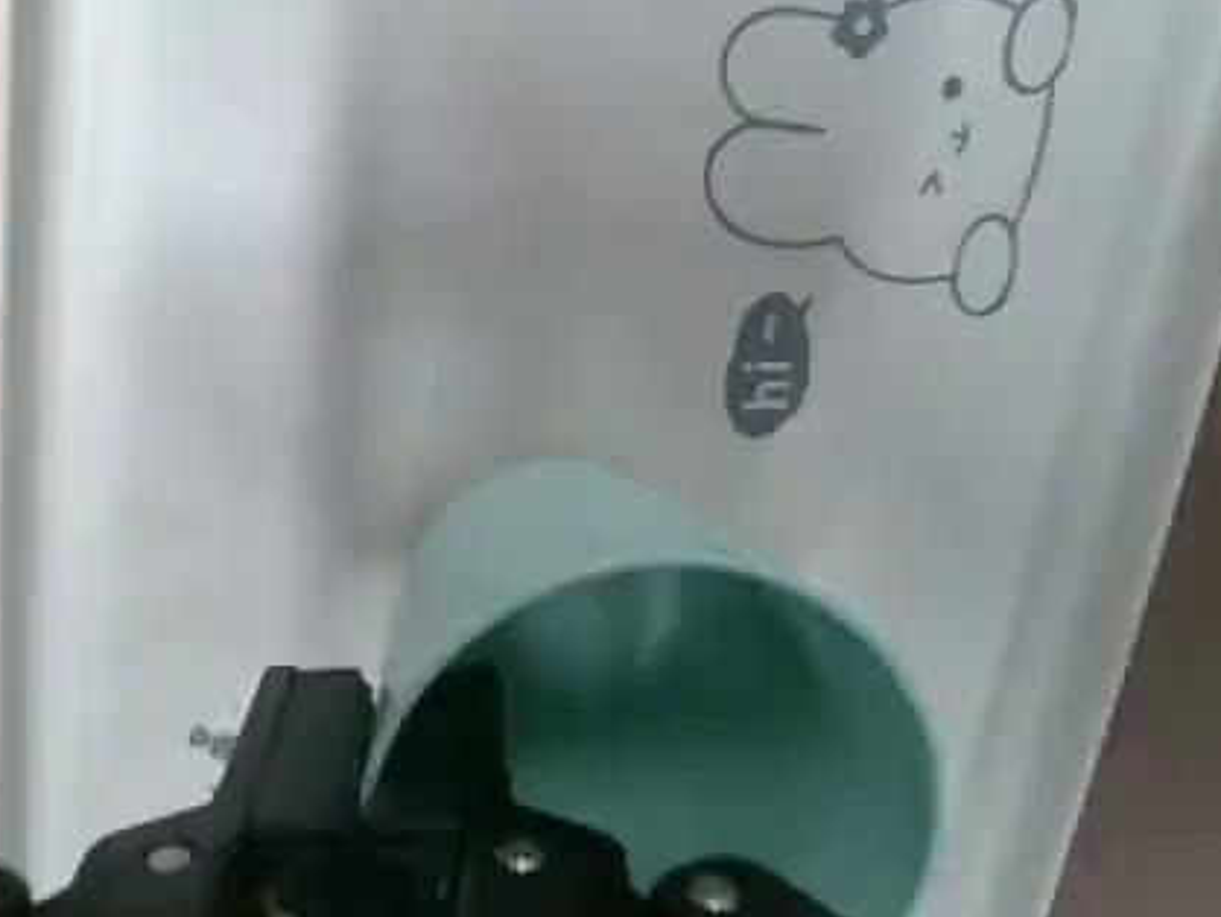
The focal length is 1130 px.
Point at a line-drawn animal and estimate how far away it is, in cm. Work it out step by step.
Pixel: (886, 144)
Opposite edges: (718, 76), (1041, 158)
Size in pixels = √((1041 - 718)² + (158 - 76)²) = 333 px
Actual size ≈ 6.3 cm
Depth = focal length · actual size / size in pixels = 1130 · 6.3 / 333 = 21.4 cm
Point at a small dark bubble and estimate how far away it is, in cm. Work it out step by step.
Pixel: (769, 366)
Opposite edges: (768, 293), (768, 433)
Size in pixels = 433 - 293 = 140 px
Actual size ≈ 2.7 cm
Depth = focal length · actual size / size in pixels = 1130 · 2.7 / 140 = 21.8 cm
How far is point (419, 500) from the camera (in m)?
0.22
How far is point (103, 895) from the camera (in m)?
0.10
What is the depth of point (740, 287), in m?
0.21
